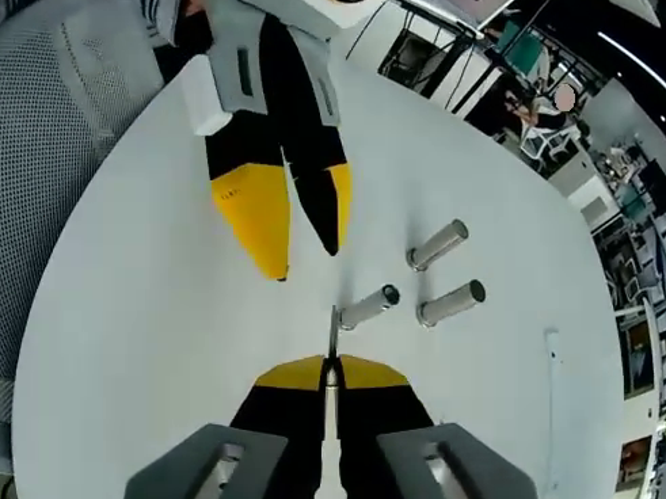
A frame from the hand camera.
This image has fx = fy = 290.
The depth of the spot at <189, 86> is 0.088 metres.
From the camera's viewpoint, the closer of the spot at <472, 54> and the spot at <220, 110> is the spot at <220, 110>.
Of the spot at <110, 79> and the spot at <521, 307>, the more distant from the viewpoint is the spot at <521, 307>.
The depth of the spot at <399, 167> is 0.338 metres.
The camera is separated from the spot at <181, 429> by 0.136 metres.
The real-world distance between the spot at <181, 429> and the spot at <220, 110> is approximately 0.179 metres.
